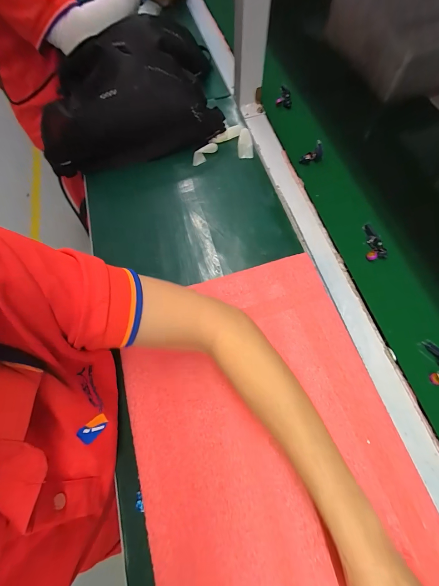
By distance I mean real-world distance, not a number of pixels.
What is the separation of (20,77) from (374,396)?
1.022 m

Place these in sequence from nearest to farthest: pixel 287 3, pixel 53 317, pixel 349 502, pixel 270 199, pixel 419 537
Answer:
pixel 53 317, pixel 349 502, pixel 419 537, pixel 270 199, pixel 287 3

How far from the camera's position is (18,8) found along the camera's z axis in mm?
507

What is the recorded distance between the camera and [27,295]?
0.571ft

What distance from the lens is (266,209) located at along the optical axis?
1.314 ft

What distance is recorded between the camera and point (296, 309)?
0.331 meters

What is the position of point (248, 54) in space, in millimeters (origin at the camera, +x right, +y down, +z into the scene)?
(47, -385, 426)

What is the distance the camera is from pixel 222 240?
38.7 centimetres

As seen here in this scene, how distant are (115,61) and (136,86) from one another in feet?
0.185

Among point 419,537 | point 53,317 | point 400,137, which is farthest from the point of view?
point 400,137

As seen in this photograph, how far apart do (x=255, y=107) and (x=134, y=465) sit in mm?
603

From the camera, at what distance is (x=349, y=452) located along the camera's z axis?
0.268m

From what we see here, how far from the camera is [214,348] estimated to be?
240 millimetres

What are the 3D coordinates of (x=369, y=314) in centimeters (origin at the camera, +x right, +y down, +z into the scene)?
(19.2, 2.7, 33.5)

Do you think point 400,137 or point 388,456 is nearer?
point 388,456

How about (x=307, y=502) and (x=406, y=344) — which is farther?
(x=406, y=344)

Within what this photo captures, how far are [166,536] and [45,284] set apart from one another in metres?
0.255

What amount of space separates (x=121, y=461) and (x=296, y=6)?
123.1cm

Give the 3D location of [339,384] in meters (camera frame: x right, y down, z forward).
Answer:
(0.134, 0.102, 0.293)

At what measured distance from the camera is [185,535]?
0.250 meters

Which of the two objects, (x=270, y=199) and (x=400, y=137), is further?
(x=400, y=137)

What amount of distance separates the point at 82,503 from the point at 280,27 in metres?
1.271

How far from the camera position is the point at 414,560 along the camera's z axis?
0.230 metres
